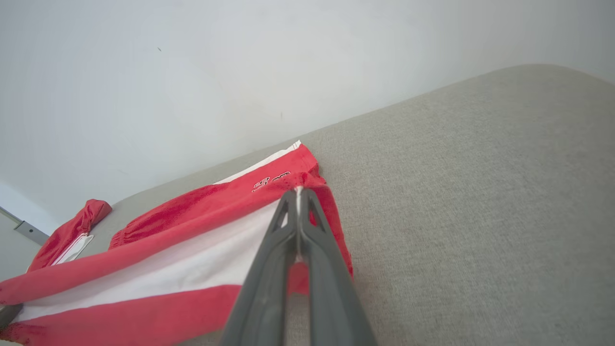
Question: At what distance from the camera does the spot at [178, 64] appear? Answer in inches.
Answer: About 21 inches.

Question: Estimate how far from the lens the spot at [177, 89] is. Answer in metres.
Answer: It's about 0.57 metres away.

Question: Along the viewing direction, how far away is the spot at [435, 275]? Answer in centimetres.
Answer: Approximately 18 centimetres.

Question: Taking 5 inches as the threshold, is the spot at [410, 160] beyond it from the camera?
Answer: yes

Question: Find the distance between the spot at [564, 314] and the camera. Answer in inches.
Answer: 5 inches from the camera.

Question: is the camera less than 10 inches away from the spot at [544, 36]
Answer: no

